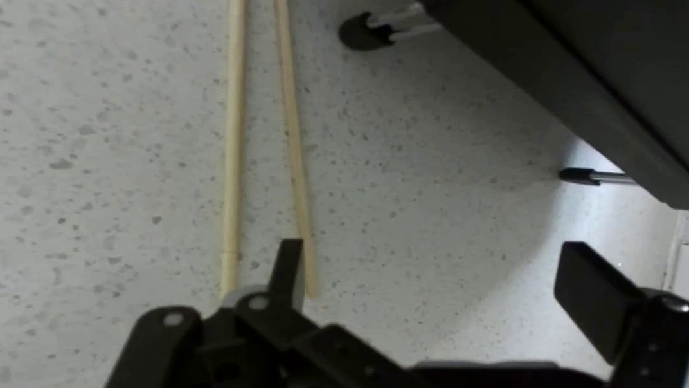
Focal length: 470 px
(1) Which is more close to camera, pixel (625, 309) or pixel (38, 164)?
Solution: pixel (625, 309)
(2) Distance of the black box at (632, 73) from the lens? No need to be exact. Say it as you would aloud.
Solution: sixteen centimetres
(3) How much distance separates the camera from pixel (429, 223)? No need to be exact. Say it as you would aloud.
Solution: twenty-six centimetres
